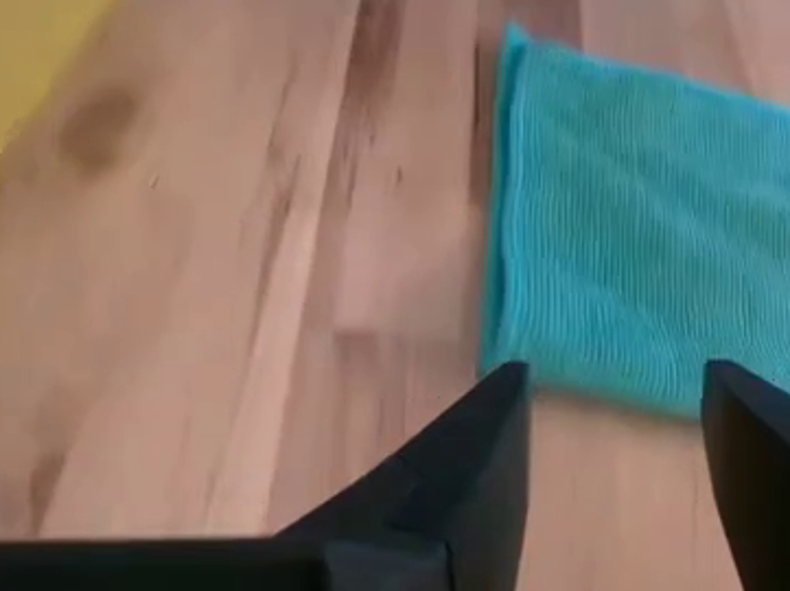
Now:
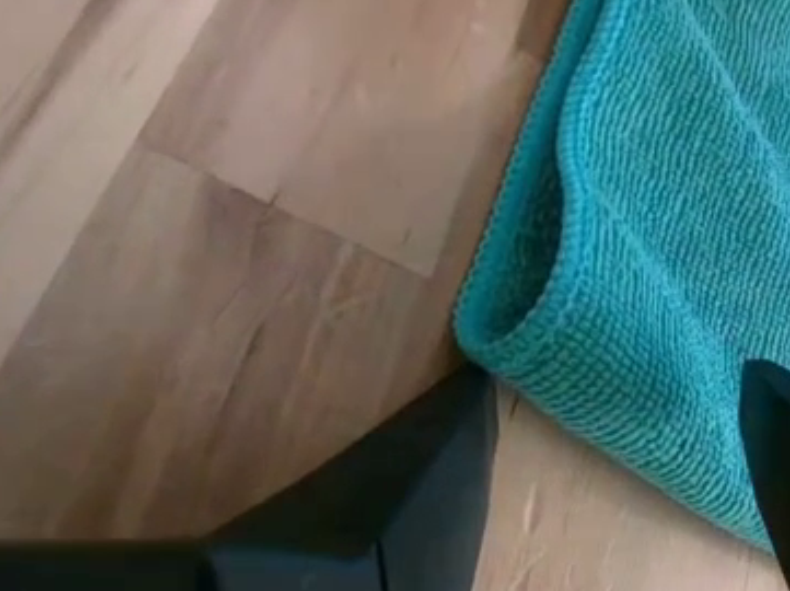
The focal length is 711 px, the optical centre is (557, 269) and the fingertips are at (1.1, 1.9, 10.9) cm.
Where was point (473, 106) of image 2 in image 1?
[457, 244]
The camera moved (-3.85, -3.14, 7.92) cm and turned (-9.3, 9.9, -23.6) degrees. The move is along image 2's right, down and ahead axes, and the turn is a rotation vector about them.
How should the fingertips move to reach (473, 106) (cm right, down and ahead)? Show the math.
Same point in image 1: (457, 244)
Lens distortion: small
Without the rotation = (457, 244) rotated by (9.3, -9.9, 23.6) degrees = (371, 60)
Parallax in x = 371 − 473 = -102 px
Pixels from centre = 371 − 557 = -186 px
Depth = (focal length × move right − pixels from centre × move ahead) ÷ parallax = (711 × (-3.85) − (-186) × 7.92) ÷ (-102) = (-2737.35 − (-1473.12)) ÷ (-102) = -1264.23 ÷ (-102) = 12.4 cm
Right of the camera = (x − centre x) × depth ÷ focal length = (473 − 557) × 12.4 ÷ 711 = -1.5 cm
Down from the camera = (y − centre y) × depth ÷ focal length = (106 − 269) × 12.4 ÷ 711 = -2.8 cm
Offset = (right, down, depth) − fingertips = (-1.5, -2.8, 12.4) − (1.1, 1.9, 10.9) = (-2.6, -4.7, 1.5) cm
If I closed now, would that point be between the fingertips? no
